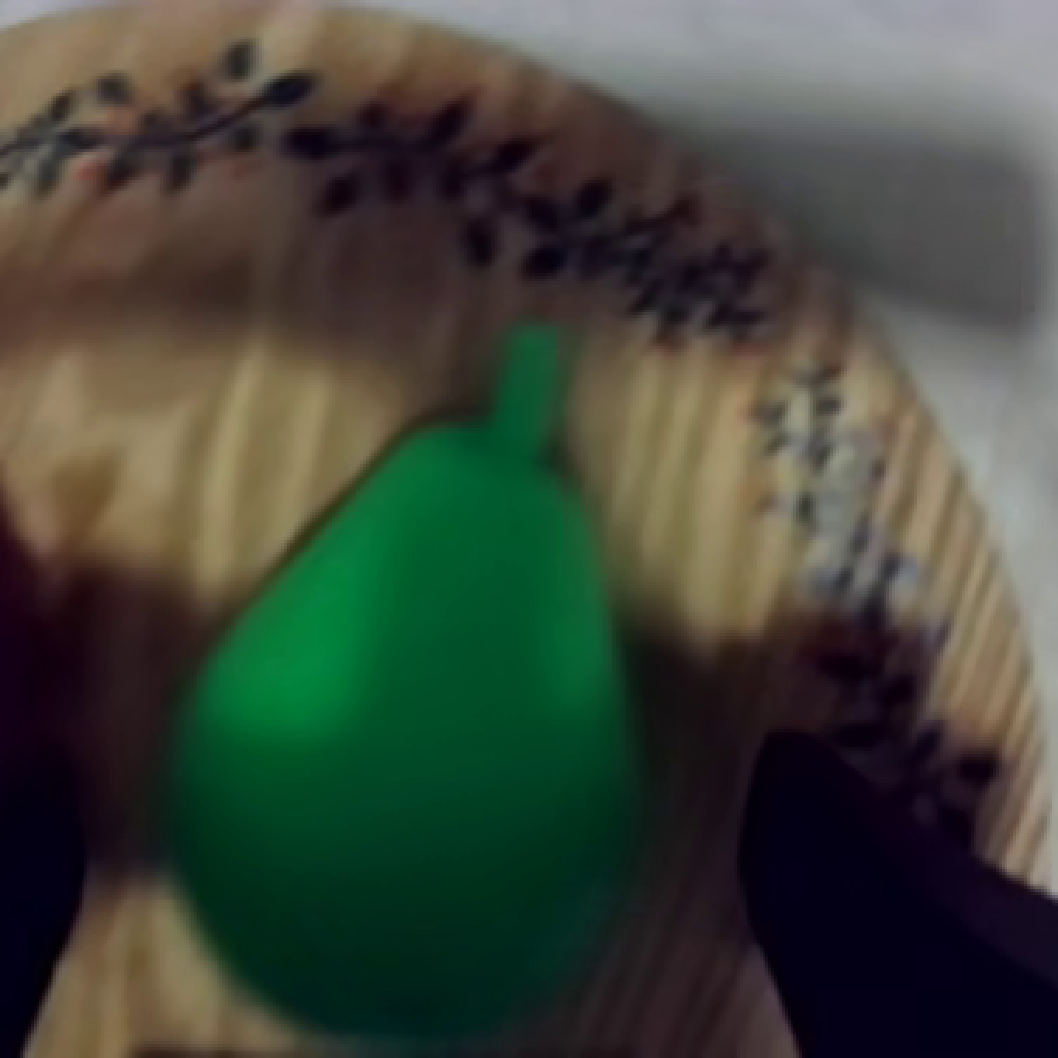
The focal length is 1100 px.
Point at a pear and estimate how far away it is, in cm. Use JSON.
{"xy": [406, 735], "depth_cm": 12.4}
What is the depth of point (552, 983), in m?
0.132
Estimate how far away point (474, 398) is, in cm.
16.3
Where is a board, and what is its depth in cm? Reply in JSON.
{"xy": [319, 308], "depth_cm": 16.6}
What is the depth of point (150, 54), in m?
0.164
